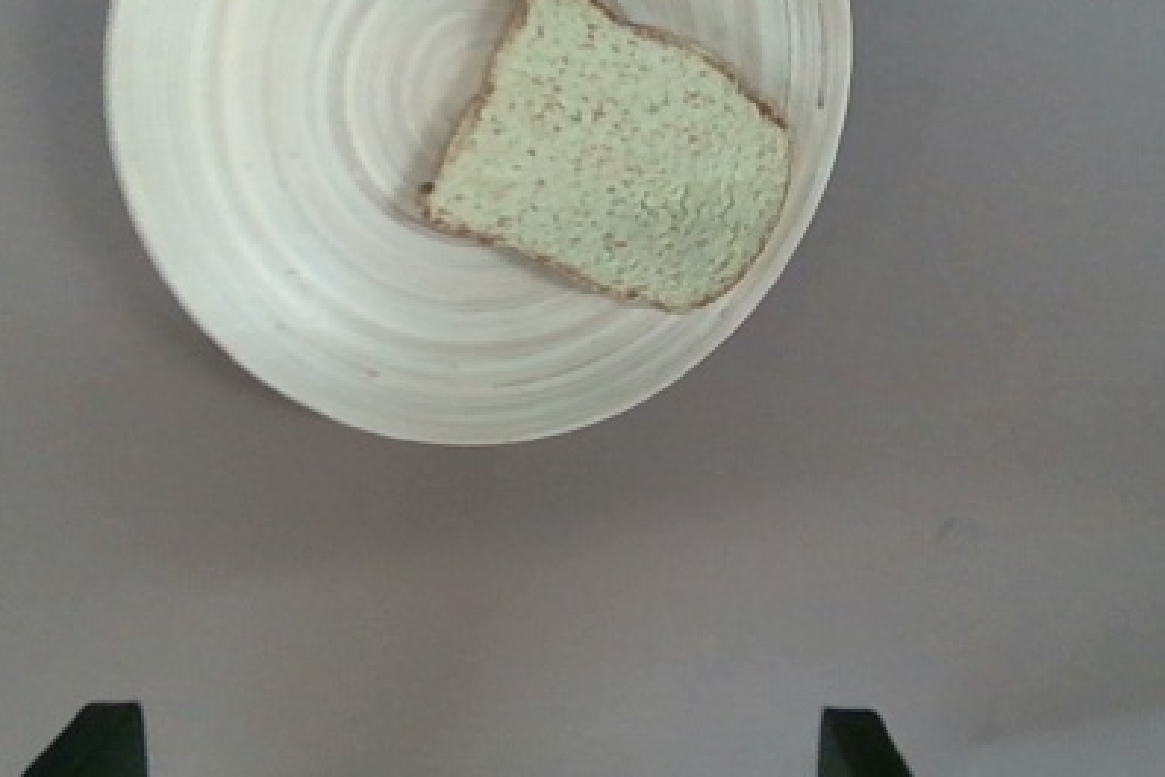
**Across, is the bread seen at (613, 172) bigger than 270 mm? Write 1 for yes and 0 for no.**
0

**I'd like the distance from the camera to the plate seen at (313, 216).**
Approximately 474 mm.

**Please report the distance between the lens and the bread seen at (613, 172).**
Approximately 484 mm.

